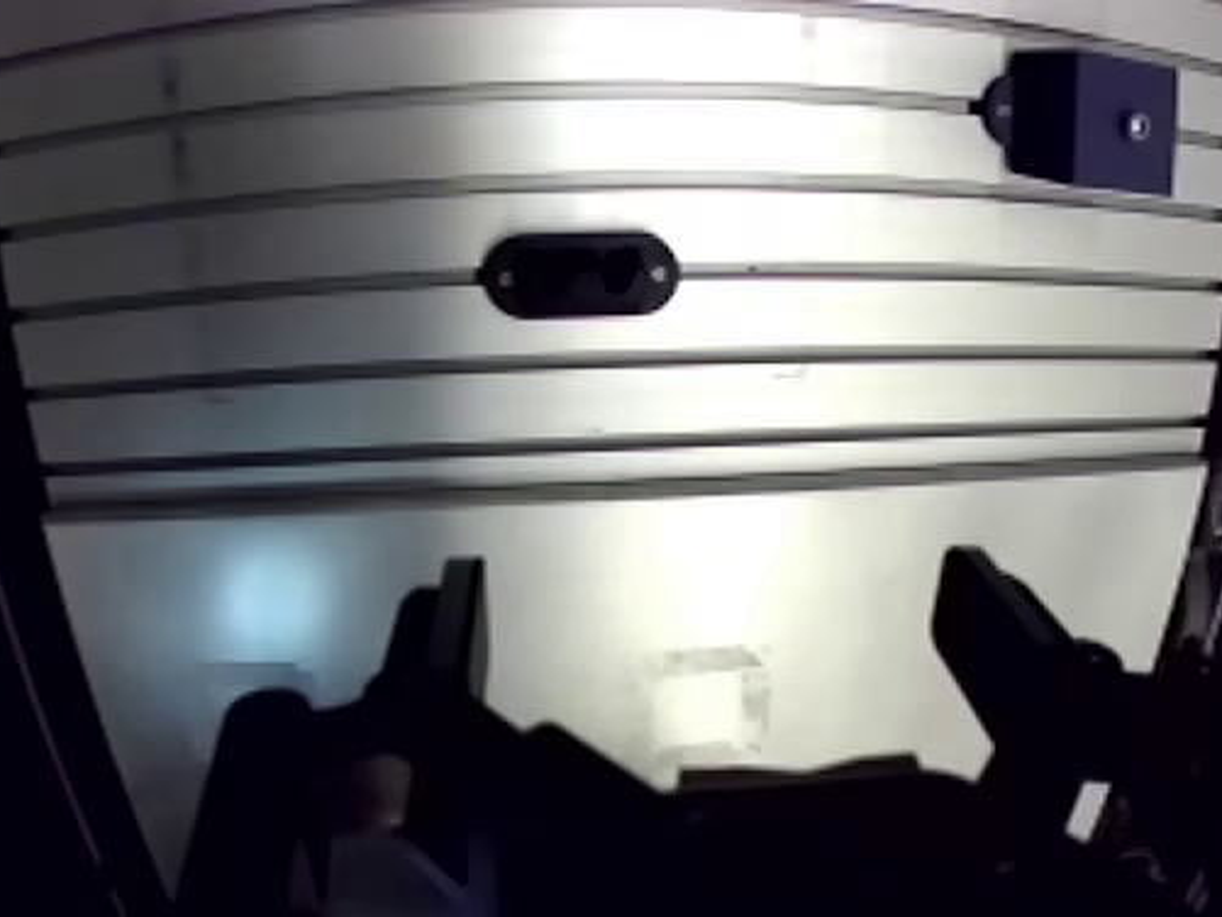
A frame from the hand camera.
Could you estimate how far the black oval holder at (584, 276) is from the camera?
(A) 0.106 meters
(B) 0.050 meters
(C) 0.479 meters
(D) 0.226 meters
C
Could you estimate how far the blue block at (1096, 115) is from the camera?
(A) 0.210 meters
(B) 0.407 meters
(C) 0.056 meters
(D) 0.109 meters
B
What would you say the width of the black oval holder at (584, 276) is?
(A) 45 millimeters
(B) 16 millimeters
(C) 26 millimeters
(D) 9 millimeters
A
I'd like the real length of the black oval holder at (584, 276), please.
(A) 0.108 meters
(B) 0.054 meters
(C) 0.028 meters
A
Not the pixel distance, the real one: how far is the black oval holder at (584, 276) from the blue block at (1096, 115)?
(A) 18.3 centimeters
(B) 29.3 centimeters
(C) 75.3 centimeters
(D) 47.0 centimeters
B
